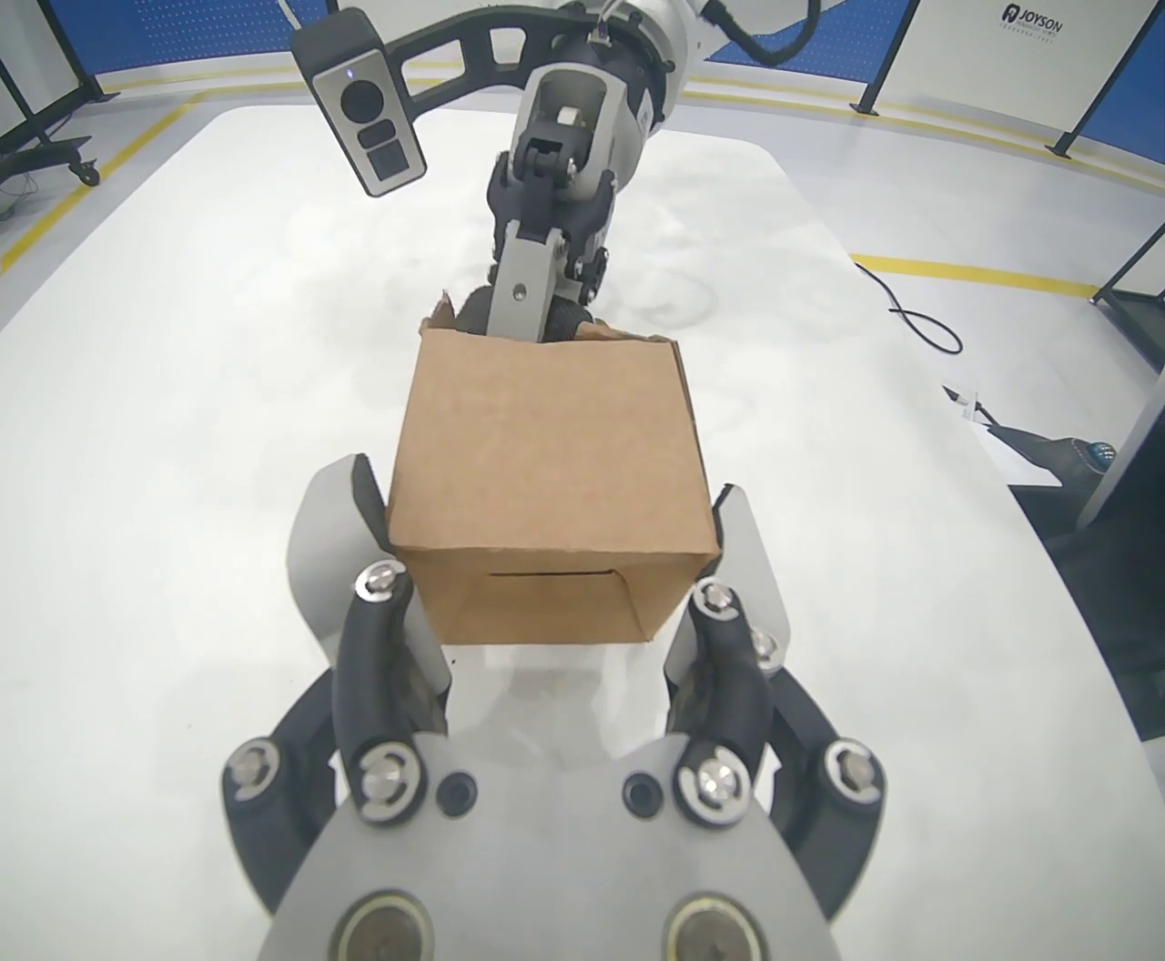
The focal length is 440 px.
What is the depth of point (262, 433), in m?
0.21
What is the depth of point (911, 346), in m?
0.29
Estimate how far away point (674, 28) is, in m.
0.18
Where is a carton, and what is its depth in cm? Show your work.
Location: (547, 455)
Endpoints: (391, 487), (707, 487)
Span in pixels = 707 - 391 = 316 px
Real span ~ 7.5 cm
Depth = focal length * real span / span in pixels = 440 * 7.5 / 316 = 10.4 cm
